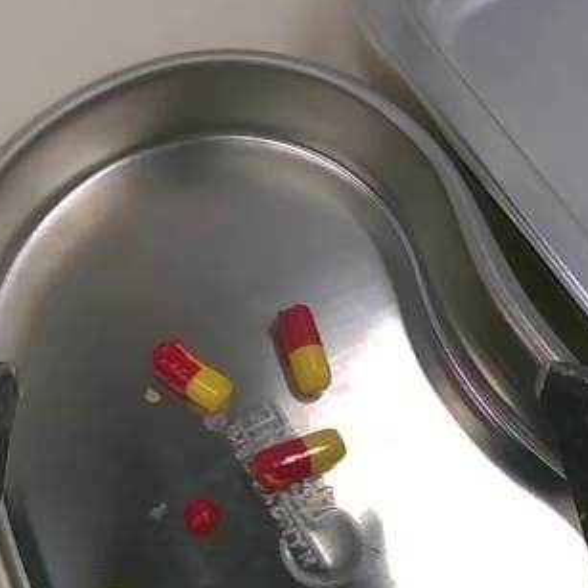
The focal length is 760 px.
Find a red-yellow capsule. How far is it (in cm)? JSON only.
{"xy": [284, 464], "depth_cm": 14.1}
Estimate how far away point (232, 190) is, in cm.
17.0
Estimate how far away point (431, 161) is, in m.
0.148
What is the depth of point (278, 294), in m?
0.161
